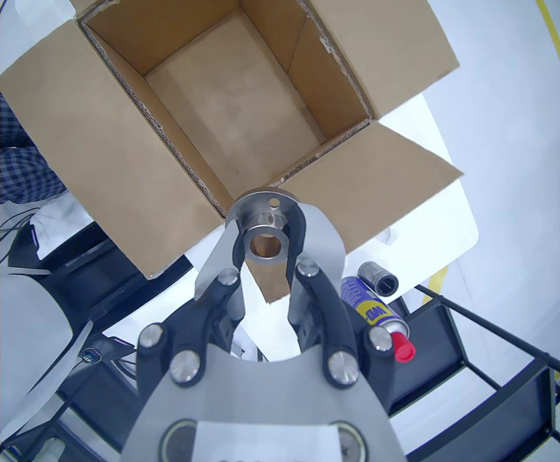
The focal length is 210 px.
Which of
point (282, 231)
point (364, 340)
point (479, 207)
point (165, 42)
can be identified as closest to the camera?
point (364, 340)

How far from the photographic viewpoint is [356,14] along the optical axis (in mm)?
225

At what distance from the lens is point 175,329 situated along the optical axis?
0.074 m

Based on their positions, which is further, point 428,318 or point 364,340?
point 428,318

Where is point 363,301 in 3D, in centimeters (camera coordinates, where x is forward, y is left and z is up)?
(38.5, -17.0, -14.8)

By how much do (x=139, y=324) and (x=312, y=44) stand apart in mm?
888

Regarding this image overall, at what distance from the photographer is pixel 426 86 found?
0.240 meters

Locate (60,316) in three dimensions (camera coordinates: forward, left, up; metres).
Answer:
(0.341, 0.374, -0.164)

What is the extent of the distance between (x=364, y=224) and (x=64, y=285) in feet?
2.621

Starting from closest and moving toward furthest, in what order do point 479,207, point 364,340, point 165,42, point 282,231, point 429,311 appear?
point 364,340 < point 282,231 < point 165,42 < point 429,311 < point 479,207

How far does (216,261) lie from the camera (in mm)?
97

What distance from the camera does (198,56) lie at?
36.0 centimetres

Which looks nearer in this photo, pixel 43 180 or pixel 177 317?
pixel 177 317

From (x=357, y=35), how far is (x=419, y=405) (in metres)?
2.106

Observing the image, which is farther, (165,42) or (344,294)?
(344,294)

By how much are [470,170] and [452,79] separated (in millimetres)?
528

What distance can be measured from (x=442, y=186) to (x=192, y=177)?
268 mm

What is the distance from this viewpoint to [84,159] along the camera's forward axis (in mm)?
226

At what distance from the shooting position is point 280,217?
125 mm

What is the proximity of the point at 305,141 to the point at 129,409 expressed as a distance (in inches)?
64.28

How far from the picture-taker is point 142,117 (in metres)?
0.234

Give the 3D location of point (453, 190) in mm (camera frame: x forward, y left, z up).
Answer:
(454, -415, 73)

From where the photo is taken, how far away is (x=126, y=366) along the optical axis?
106.8 centimetres
